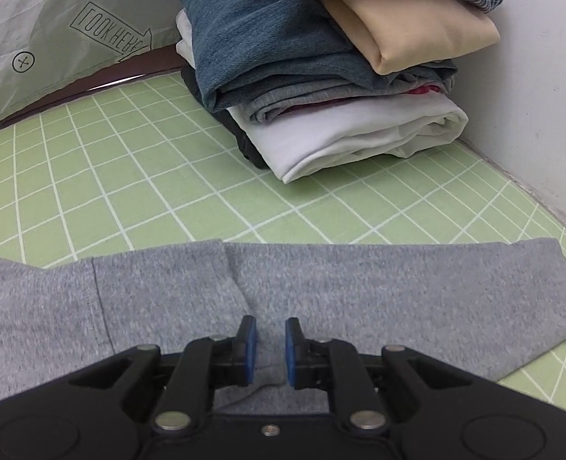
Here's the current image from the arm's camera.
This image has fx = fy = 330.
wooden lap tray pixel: no wooden lap tray in view
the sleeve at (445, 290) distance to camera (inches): 8.0
